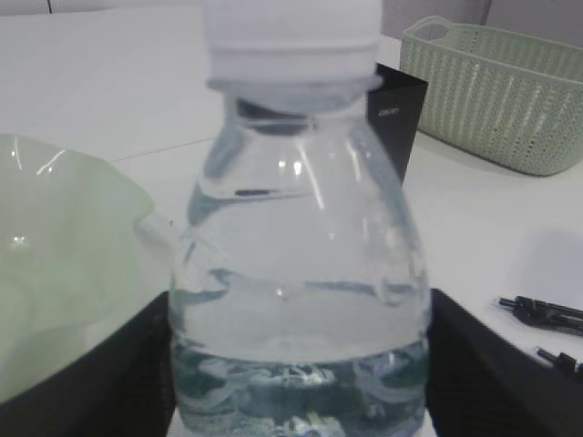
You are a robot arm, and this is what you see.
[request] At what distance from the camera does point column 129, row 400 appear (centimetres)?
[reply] 8.2 cm
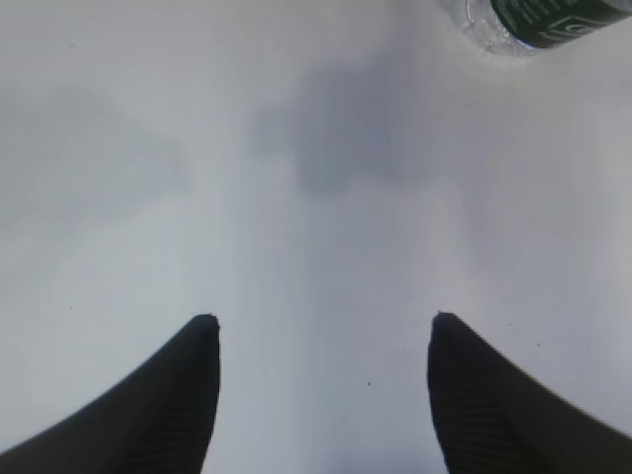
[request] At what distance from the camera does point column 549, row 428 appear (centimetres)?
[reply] 7.2 cm
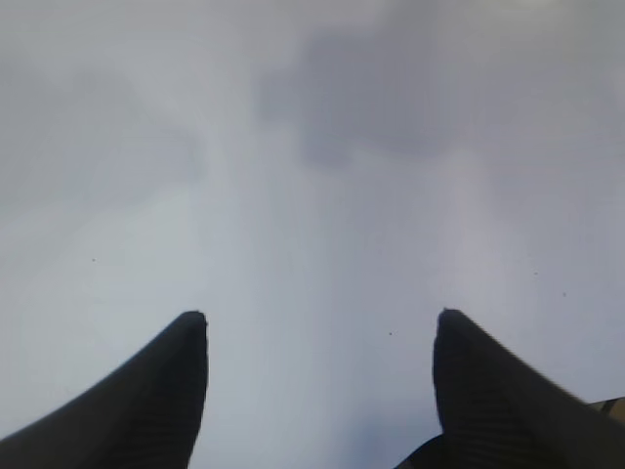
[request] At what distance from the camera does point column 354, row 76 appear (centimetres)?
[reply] 25.2 cm
